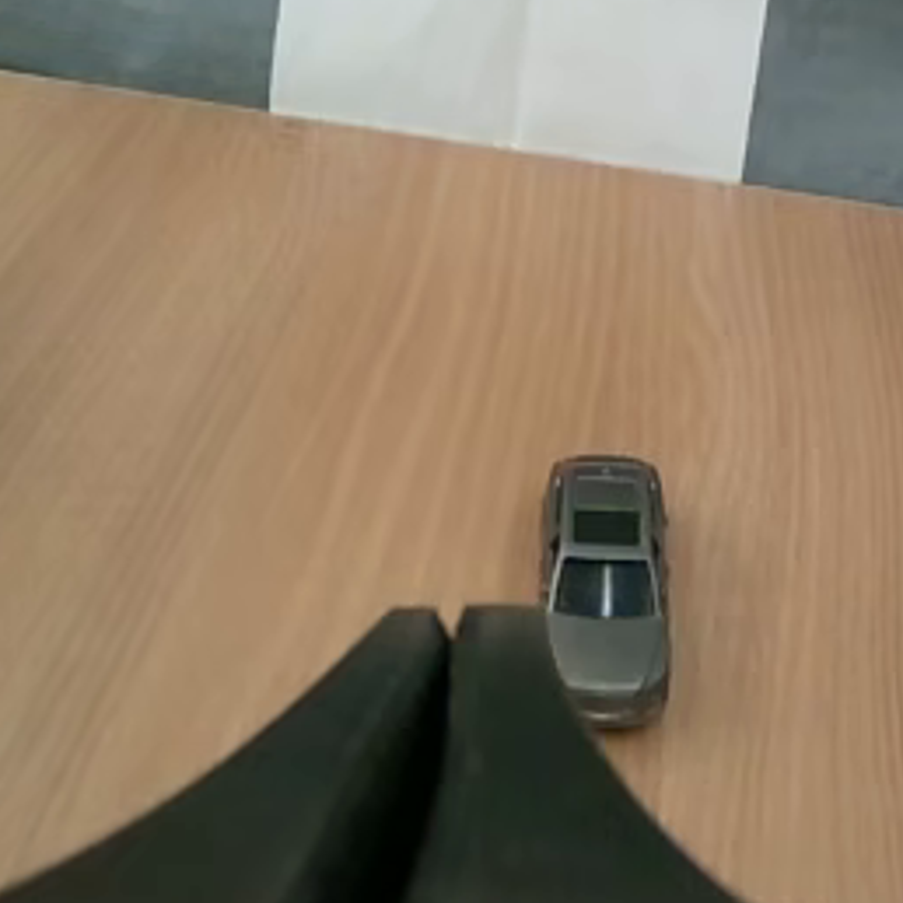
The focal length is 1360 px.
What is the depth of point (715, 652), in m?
0.285
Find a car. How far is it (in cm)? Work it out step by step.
Location: (600, 579)
Edges: (544, 593), (666, 589)
Size in the image = √((666 - 544)² + (593 - 589)²) = 122 px
Actual size ≈ 2.4 cm
Depth = focal length × actual size / size in the image = 1360 × 2.4 / 122 = 26.8 cm
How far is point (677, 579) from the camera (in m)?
0.300
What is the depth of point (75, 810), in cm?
23.7
